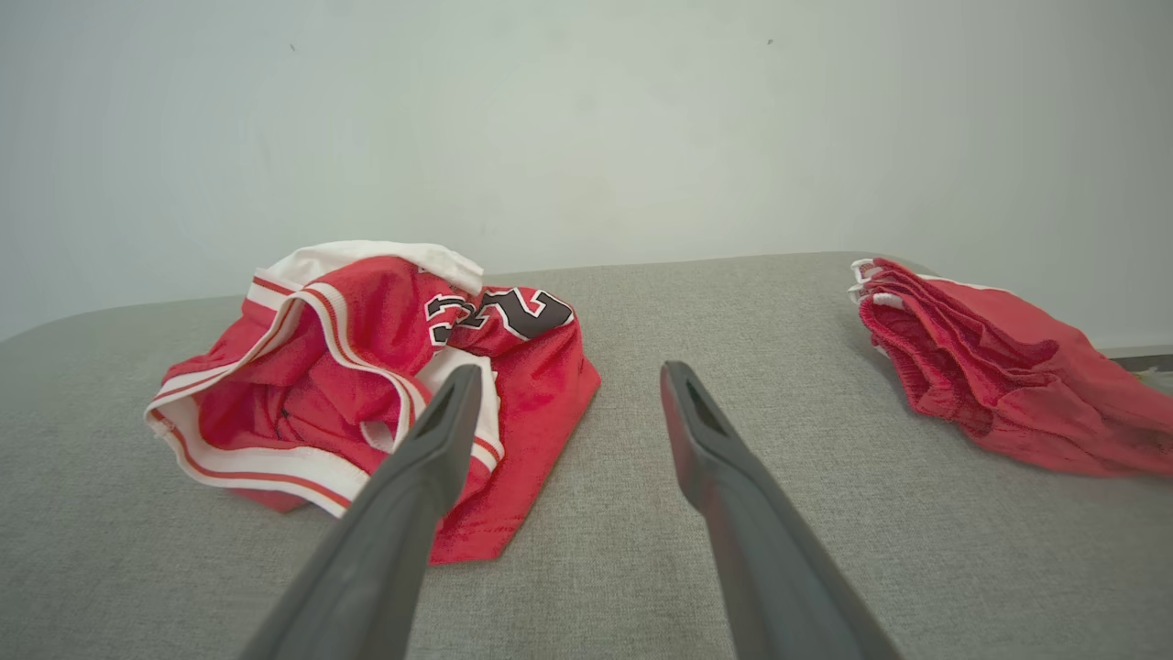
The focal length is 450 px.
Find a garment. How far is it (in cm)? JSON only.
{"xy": [282, 413], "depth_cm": 23.3}
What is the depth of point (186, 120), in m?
0.567
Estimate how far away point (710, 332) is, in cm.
33.3
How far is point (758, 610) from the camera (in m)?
0.062
